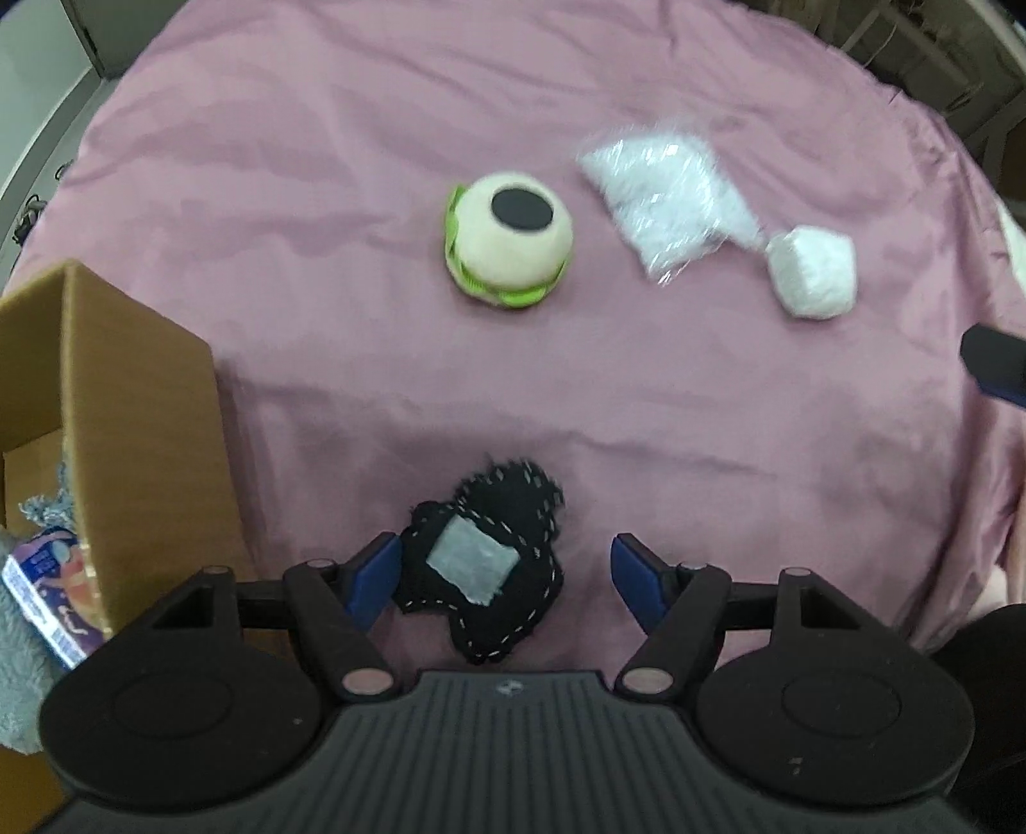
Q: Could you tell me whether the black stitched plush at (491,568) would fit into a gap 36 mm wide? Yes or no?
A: no
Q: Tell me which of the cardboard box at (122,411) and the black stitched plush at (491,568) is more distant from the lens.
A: the black stitched plush
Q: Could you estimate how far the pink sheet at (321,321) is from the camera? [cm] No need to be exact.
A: approx. 18 cm
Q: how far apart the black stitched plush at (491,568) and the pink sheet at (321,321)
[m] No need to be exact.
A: approx. 0.11 m
